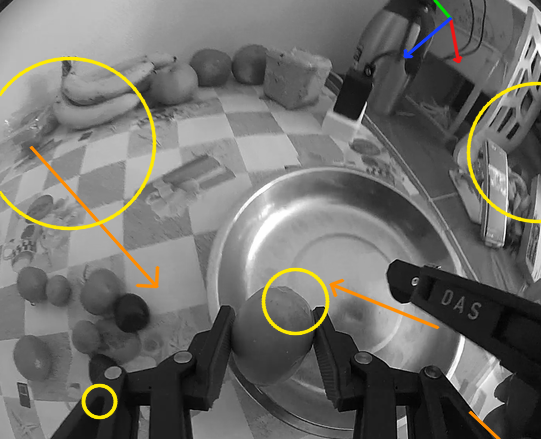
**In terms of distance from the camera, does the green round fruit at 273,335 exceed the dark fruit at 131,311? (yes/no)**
No.

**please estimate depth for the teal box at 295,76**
28.8 centimetres.

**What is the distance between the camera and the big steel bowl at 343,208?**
23.2 centimetres.

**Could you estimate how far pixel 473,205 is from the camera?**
29.5 centimetres.

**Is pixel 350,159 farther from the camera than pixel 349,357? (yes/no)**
Yes.

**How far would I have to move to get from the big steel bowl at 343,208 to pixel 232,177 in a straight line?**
11.5 centimetres.

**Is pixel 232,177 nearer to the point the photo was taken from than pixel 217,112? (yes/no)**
Yes.

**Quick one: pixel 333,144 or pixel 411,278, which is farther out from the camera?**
Pixel 333,144.

